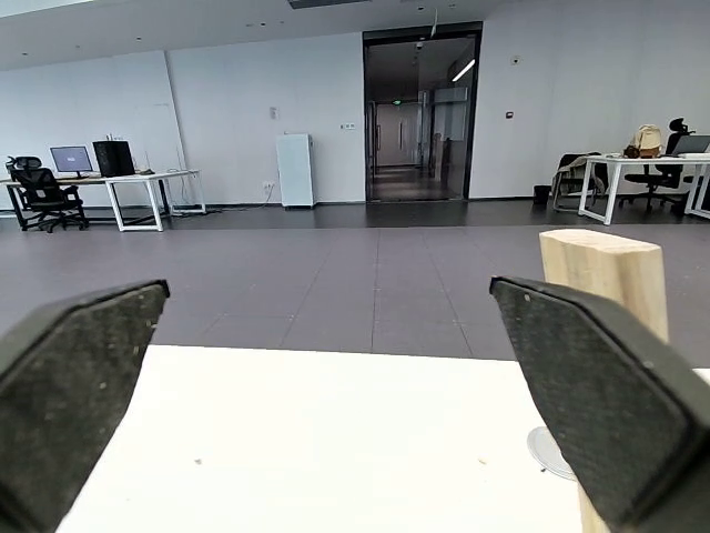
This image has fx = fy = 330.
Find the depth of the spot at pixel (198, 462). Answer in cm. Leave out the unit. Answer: 31.9
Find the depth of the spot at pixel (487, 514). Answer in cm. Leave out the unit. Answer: 26.5
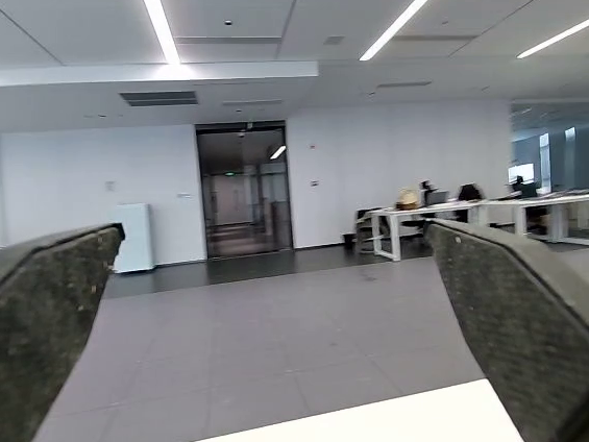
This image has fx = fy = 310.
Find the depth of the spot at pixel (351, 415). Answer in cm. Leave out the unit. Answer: 43.8
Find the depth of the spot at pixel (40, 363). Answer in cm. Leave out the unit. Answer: 6.3
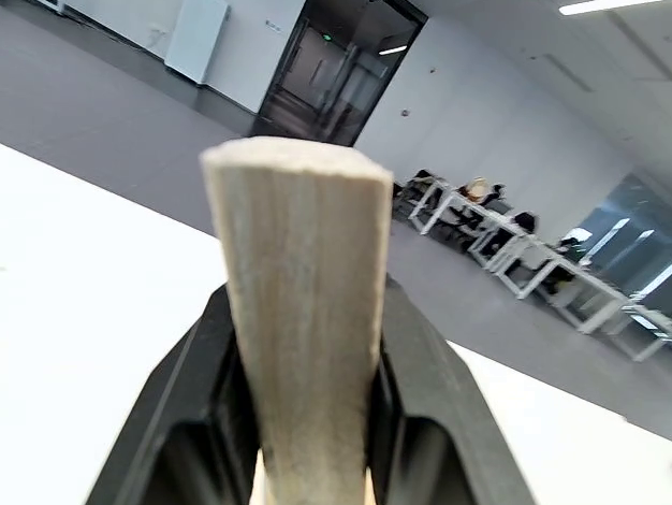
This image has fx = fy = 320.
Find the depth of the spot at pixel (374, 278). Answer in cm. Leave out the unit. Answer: 5.5
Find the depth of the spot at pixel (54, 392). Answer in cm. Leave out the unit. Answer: 19.7
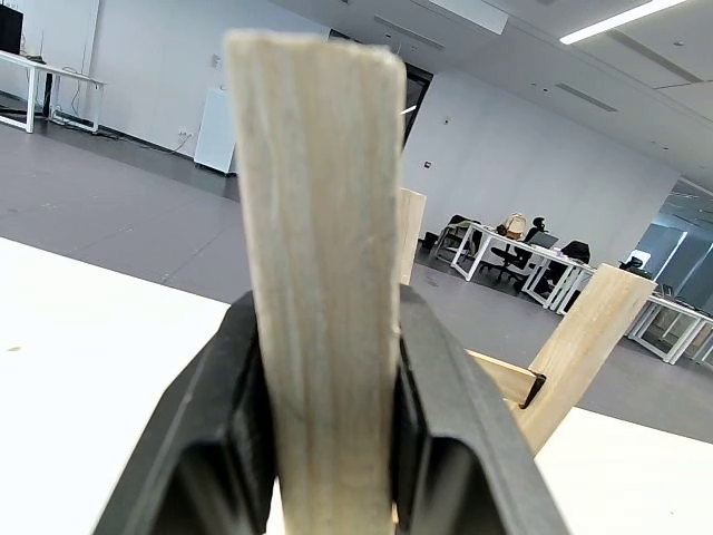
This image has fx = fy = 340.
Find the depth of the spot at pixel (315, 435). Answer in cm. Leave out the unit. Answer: 6.5
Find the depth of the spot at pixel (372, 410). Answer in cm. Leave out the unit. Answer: 6.3
